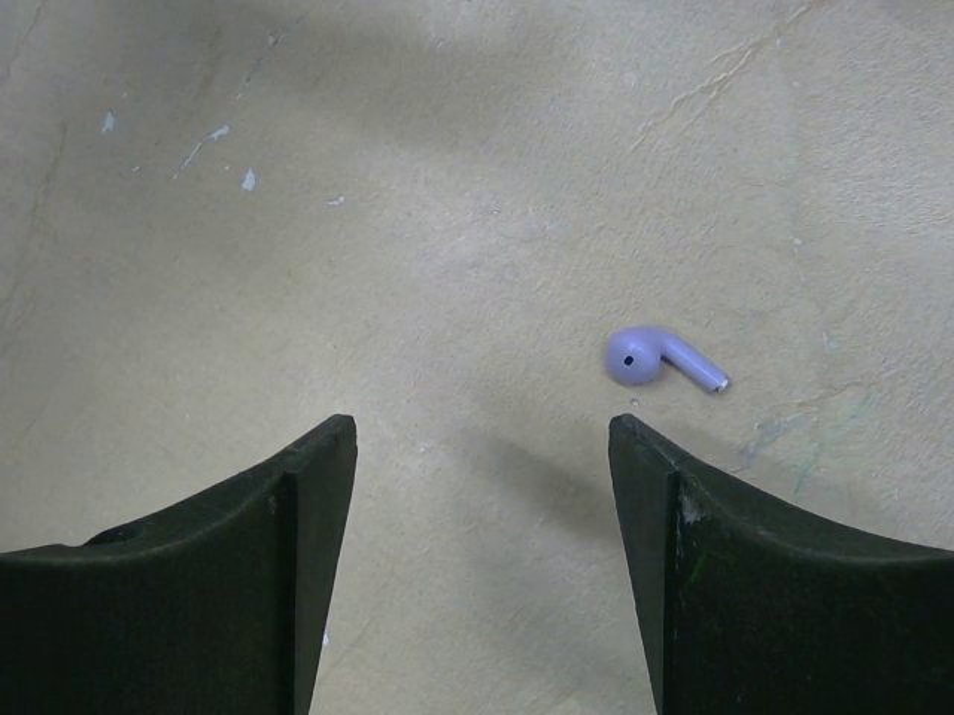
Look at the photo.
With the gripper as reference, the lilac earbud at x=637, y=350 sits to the right.
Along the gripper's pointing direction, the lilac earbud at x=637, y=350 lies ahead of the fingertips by 2.5 cm.
